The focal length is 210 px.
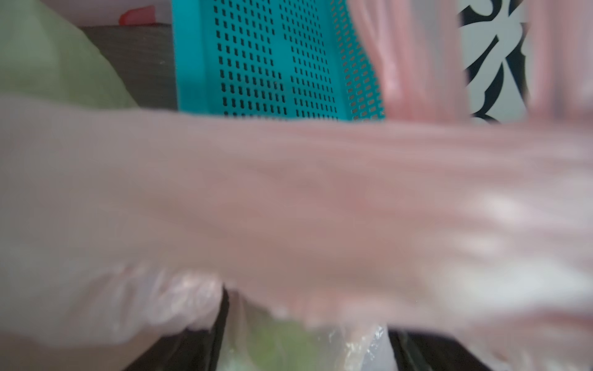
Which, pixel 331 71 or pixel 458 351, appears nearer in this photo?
pixel 458 351

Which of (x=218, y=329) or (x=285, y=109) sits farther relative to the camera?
(x=285, y=109)

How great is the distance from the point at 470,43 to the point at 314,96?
1.812ft

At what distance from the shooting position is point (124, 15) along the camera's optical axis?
17.8cm

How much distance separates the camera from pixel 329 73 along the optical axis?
0.990 feet

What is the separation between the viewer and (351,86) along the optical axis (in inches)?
11.83

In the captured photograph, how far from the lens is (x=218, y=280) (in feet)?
0.309

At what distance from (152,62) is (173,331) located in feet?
0.699

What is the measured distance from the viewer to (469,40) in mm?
542

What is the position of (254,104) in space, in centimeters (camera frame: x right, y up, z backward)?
(-4.9, 7.6, -22.5)

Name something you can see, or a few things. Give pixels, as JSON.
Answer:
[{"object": "plastic bag", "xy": [289, 209]}]

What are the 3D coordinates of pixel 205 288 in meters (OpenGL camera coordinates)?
(-0.040, -0.043, -0.088)

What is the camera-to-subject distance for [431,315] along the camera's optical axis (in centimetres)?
9.7

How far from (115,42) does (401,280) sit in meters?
0.278

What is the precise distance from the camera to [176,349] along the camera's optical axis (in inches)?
2.40

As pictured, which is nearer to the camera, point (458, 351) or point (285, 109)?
point (458, 351)

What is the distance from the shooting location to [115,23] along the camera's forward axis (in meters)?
0.181

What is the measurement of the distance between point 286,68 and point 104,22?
17.1 centimetres
